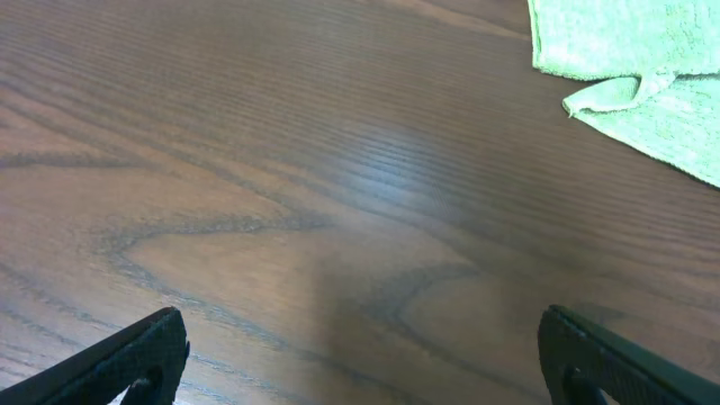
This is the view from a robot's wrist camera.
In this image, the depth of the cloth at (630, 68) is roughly 25.1 cm.
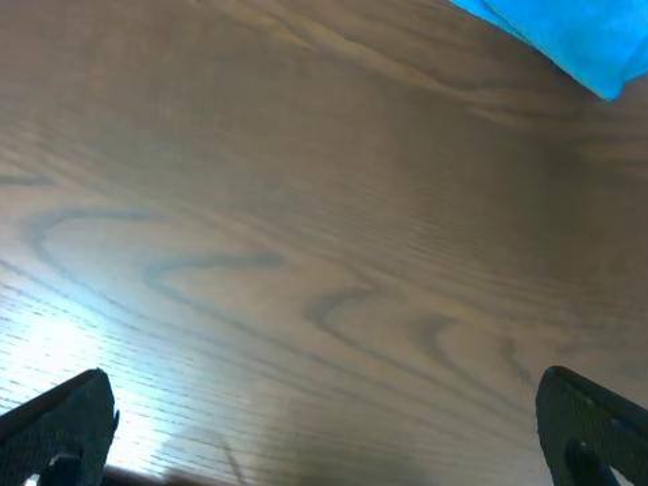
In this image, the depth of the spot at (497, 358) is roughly 38.5 cm.
